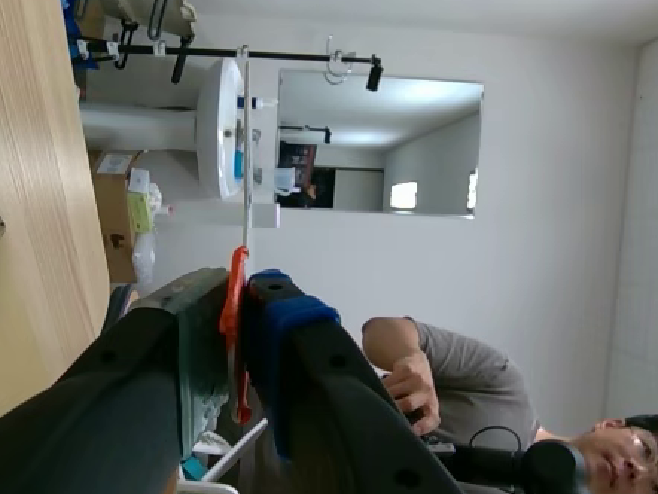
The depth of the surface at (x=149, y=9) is 2.13 metres.
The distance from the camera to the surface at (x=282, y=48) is 2.52 metres.
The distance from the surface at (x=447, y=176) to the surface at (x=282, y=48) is 0.94 metres.
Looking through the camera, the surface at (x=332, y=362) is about 0.09 metres away.
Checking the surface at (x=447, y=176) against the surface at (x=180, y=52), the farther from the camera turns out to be the surface at (x=447, y=176).
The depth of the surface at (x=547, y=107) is 2.59 metres.
